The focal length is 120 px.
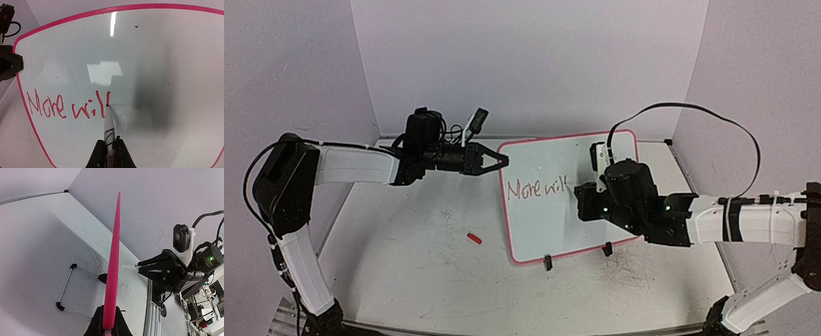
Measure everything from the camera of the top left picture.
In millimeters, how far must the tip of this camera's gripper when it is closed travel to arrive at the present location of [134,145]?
73

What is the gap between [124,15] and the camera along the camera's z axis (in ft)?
0.36

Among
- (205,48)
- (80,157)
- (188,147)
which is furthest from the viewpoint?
(80,157)

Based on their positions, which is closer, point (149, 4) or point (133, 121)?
point (149, 4)

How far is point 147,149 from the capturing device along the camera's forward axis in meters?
0.15

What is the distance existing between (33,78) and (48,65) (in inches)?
1.45

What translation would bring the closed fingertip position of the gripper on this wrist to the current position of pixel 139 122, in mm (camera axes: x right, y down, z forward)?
(35, -4, 45)

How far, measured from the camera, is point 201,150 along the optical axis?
0.437ft

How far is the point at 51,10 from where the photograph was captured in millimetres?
541

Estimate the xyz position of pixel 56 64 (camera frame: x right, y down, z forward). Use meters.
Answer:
(-0.066, -0.024, 0.139)

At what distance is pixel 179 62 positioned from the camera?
0.366 feet

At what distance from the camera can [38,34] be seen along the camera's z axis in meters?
0.13

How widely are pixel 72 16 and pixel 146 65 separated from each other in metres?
0.10

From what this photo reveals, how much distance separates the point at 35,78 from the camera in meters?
0.15

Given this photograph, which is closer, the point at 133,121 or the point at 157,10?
the point at 157,10

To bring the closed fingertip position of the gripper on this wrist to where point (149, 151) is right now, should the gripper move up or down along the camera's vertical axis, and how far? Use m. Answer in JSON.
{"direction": "down", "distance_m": 0.044}

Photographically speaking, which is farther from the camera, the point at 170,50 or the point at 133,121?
the point at 133,121

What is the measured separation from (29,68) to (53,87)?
49 millimetres

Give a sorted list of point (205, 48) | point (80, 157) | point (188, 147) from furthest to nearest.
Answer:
1. point (80, 157)
2. point (188, 147)
3. point (205, 48)

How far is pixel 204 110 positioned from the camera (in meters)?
0.12

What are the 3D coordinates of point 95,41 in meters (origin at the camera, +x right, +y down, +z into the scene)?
(-0.015, -0.046, 0.123)

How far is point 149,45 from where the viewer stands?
0.11 m

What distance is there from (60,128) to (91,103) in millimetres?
74

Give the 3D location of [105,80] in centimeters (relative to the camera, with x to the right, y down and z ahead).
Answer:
(-0.4, -0.4, 13.3)

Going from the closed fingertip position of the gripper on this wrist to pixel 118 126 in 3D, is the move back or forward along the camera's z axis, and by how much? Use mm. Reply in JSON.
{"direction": "forward", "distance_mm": 52}

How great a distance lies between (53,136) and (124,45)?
17.7 cm
